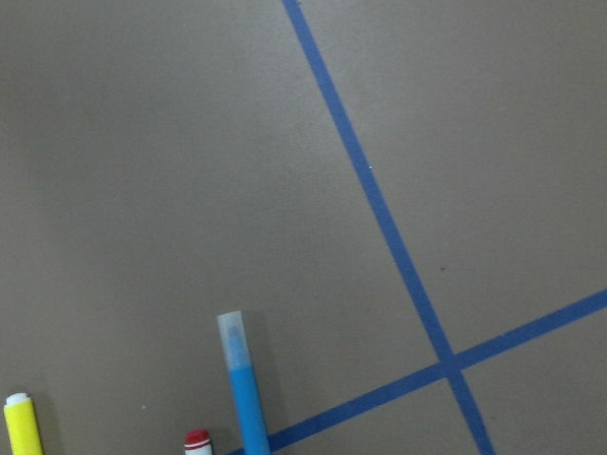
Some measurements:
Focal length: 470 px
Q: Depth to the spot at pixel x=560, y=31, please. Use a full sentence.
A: Seen from the camera, the spot at pixel x=560, y=31 lies at a depth of 31.8 cm.
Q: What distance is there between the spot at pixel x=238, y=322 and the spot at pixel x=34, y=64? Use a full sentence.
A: Going straight from the spot at pixel x=238, y=322 to the spot at pixel x=34, y=64 covers 24.9 cm.
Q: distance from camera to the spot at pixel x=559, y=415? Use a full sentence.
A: The spot at pixel x=559, y=415 lies at roughly 28.3 cm from the camera.
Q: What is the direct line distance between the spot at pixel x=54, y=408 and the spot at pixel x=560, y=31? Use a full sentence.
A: The spot at pixel x=560, y=31 lies at a distance from the spot at pixel x=54, y=408 of about 42.4 cm.
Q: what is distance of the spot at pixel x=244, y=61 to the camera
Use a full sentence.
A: By my estimate, the spot at pixel x=244, y=61 is 33.6 cm from the camera.
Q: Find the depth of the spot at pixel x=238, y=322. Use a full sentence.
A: Relative to the camera, the spot at pixel x=238, y=322 sits at a depth of 30.0 cm.
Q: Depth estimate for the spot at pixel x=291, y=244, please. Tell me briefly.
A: The spot at pixel x=291, y=244 sits 31.3 cm from the camera.
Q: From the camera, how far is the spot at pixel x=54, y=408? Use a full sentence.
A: The spot at pixel x=54, y=408 is at a depth of 31.0 cm.
